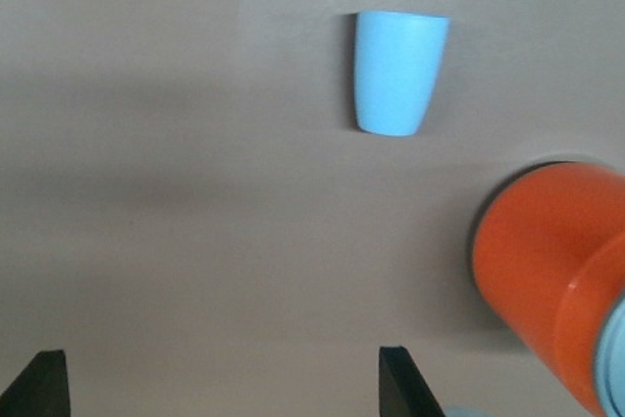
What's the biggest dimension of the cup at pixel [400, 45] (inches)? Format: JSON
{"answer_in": 4.2}
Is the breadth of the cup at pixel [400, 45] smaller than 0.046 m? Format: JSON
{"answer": false}
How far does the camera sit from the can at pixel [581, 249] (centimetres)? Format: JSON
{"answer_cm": 38.9}
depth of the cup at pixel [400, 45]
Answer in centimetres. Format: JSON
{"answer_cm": 44.3}
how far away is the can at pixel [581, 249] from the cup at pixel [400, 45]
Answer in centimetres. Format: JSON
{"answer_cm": 21.0}
